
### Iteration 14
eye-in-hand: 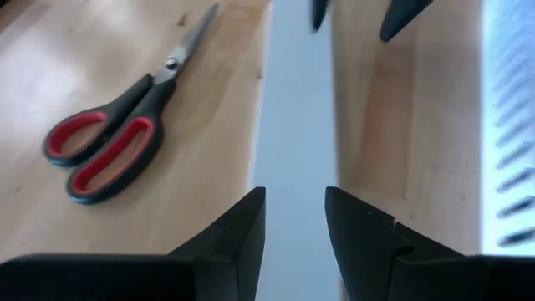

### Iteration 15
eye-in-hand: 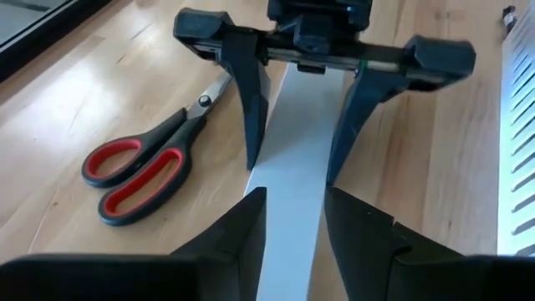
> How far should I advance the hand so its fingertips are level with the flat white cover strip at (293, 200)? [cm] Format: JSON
{"result_cm": 6.0}

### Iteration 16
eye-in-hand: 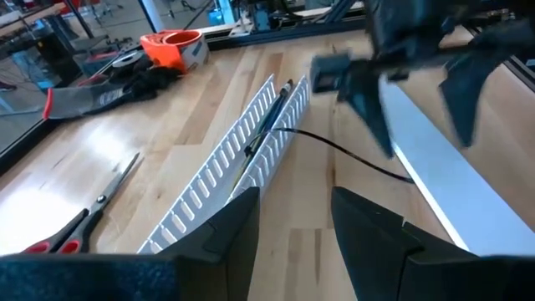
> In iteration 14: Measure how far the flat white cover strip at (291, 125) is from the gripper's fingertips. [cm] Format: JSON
{"result_cm": 8.3}
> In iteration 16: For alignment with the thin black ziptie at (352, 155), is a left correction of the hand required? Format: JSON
{"result": false}
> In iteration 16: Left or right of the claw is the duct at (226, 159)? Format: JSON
{"result": "left"}
